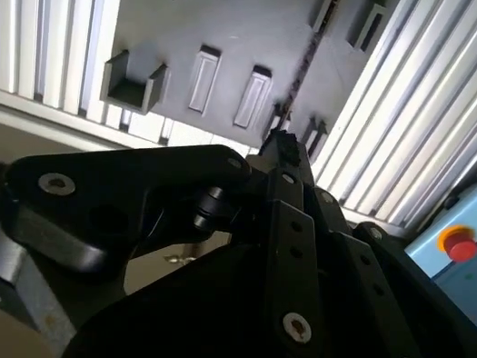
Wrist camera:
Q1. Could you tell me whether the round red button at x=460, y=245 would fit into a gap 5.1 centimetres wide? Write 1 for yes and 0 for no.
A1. 1

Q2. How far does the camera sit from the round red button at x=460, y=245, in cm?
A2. 34.9 centimetres

